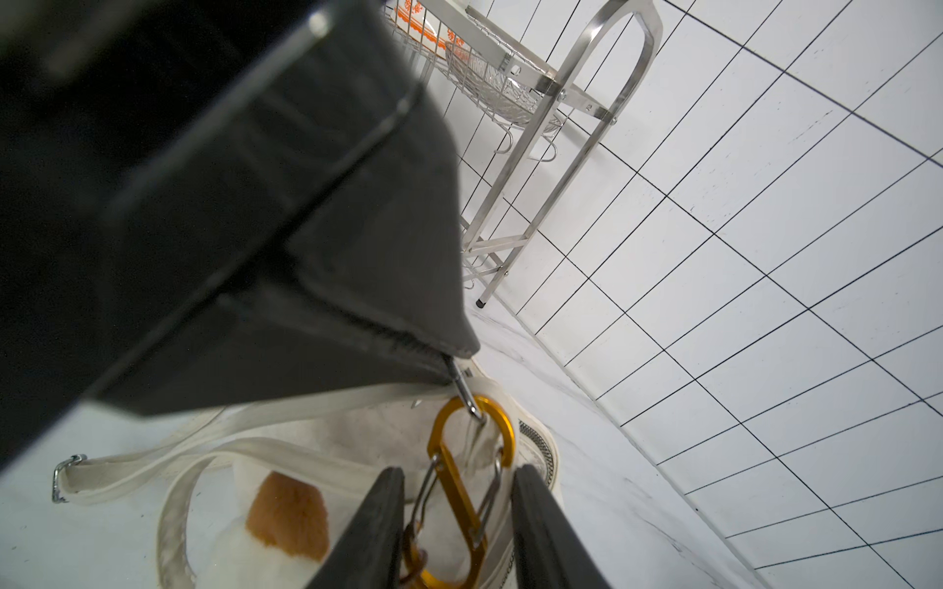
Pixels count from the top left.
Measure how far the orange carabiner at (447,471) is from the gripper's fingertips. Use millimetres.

~13 mm

